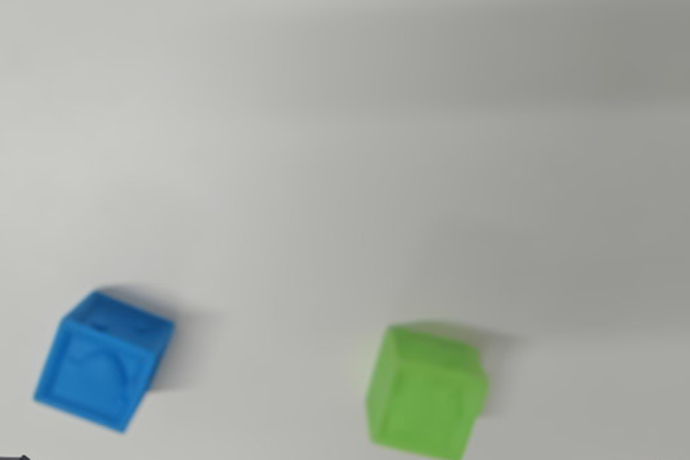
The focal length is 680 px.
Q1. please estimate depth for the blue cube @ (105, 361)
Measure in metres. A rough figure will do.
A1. About 0.38 metres.

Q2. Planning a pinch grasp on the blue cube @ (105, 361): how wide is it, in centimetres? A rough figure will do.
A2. That'd be about 6 centimetres.

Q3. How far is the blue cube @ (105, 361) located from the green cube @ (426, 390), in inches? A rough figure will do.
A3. 7 inches or so.

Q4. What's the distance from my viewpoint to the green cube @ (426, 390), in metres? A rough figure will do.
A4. The camera is 0.38 metres from the green cube @ (426, 390).

